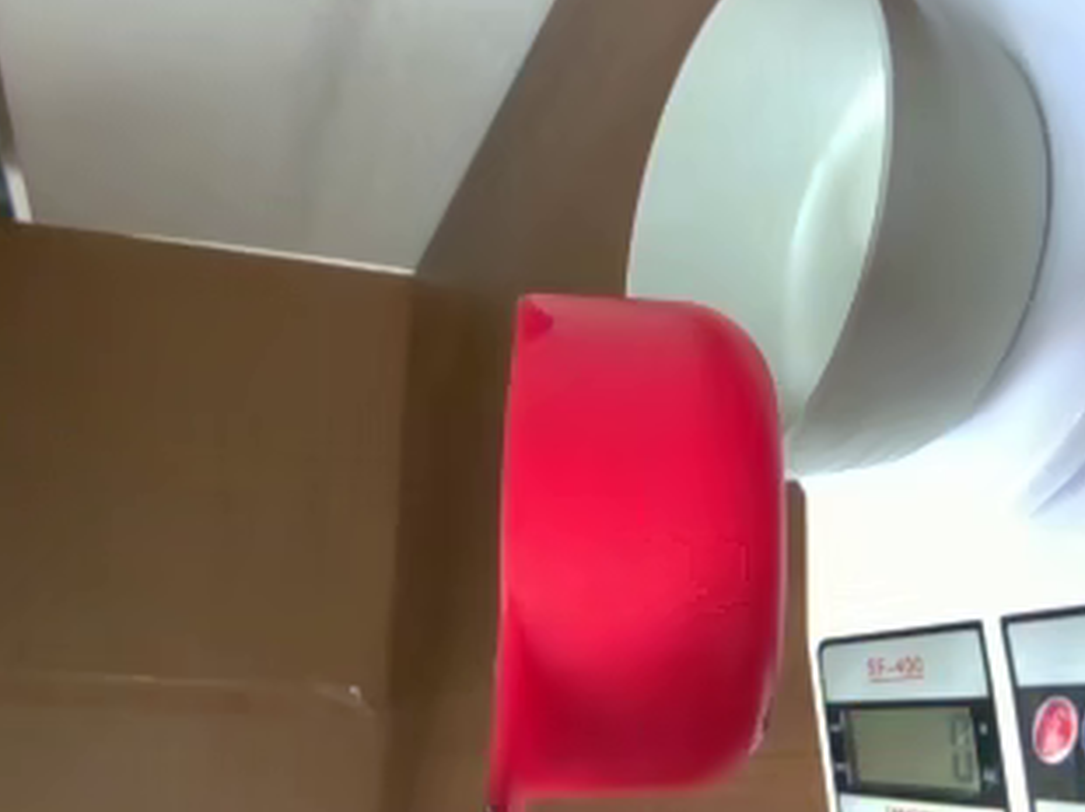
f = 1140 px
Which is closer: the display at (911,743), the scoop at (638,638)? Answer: scoop
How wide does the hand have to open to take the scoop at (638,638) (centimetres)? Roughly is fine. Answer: 3
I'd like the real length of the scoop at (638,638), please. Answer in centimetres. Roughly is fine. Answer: 5
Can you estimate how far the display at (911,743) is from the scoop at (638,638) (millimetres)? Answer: 201
